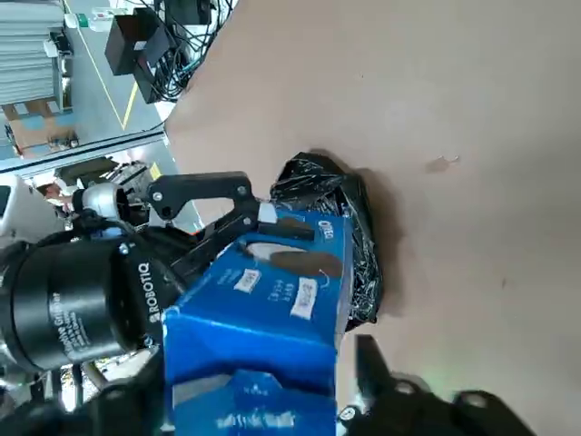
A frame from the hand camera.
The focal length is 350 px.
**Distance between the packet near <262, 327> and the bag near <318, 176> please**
roughly 24.3 inches

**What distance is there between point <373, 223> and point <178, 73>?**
roughly 29.8 inches

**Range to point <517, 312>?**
roughly 20.9 inches

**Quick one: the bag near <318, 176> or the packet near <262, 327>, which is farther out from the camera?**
the bag

